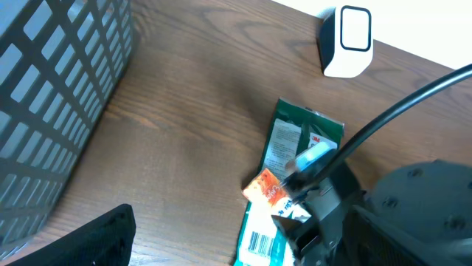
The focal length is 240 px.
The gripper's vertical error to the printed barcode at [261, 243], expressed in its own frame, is 239 mm down.
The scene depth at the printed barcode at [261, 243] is 365 mm.
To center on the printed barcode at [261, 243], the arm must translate right.
